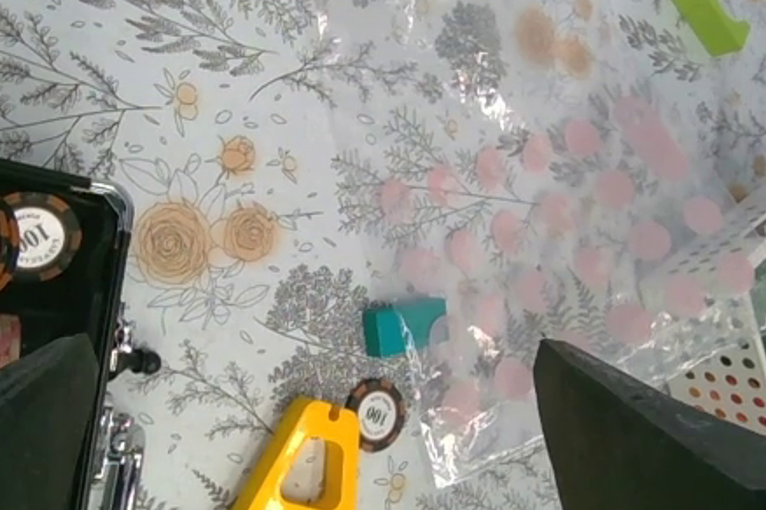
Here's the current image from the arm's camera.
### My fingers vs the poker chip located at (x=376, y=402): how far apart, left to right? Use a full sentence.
To line the gripper up with the poker chip located at (x=376, y=402), it needs to move 0.032 metres to the right.

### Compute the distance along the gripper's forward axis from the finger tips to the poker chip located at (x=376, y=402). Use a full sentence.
To be level with the poker chip located at (x=376, y=402), the gripper must still advance 0.125 metres.

